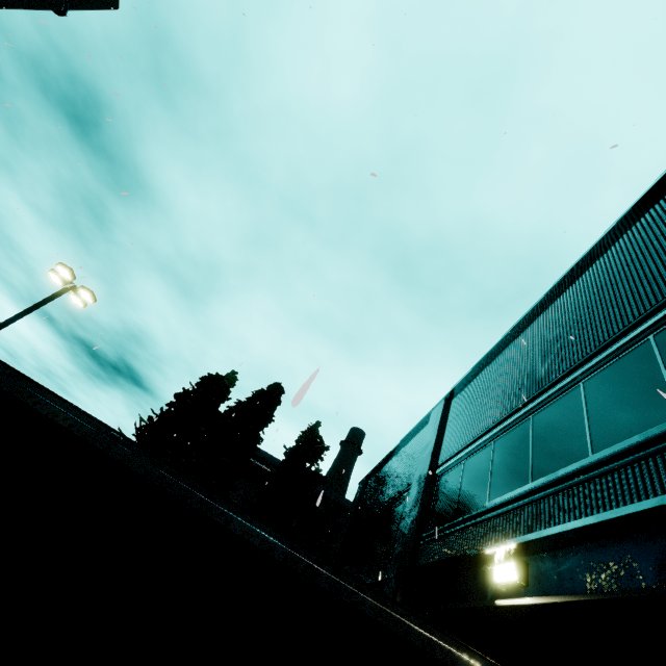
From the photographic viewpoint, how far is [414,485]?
358 inches

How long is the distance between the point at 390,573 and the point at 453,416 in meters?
4.23

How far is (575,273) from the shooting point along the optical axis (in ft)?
21.7

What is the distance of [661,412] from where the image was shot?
3727 millimetres

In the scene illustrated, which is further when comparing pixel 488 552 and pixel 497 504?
pixel 497 504

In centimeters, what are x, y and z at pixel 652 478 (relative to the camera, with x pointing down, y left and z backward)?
(145, -319, -332)

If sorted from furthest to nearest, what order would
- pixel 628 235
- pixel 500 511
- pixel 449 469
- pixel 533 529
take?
1. pixel 449 469
2. pixel 628 235
3. pixel 500 511
4. pixel 533 529

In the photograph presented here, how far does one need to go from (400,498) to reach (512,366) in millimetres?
5626

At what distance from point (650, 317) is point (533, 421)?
96.6 inches

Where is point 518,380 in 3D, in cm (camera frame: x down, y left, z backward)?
(99, -387, -695)

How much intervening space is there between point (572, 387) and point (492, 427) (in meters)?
2.06

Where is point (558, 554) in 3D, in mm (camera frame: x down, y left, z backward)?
(2606, -2655, -3924)

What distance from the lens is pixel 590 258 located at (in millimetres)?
6367

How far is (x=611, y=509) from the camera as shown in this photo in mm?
3572

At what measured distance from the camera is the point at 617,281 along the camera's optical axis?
5438 mm

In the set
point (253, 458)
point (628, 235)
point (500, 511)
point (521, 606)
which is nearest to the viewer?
point (521, 606)

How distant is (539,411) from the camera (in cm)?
590

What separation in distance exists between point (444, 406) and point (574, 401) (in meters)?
5.13

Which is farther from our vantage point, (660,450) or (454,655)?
(660,450)

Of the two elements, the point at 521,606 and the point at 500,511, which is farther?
the point at 500,511

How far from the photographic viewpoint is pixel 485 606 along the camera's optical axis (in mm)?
4539

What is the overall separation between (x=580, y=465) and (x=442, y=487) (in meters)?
4.46

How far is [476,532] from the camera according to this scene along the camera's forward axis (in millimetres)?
5699
